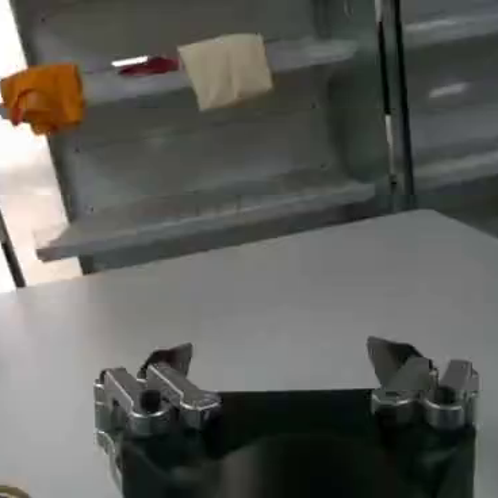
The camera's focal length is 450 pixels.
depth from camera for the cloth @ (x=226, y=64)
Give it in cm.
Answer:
109.3 cm.
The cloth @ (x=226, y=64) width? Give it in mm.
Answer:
186 mm.
